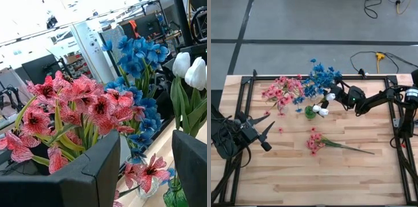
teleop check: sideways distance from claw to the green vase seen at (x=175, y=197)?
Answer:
Right by 81 mm
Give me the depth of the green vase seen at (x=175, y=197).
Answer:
Approximately 375 mm
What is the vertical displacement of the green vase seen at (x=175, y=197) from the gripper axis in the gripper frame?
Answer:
Down by 248 mm
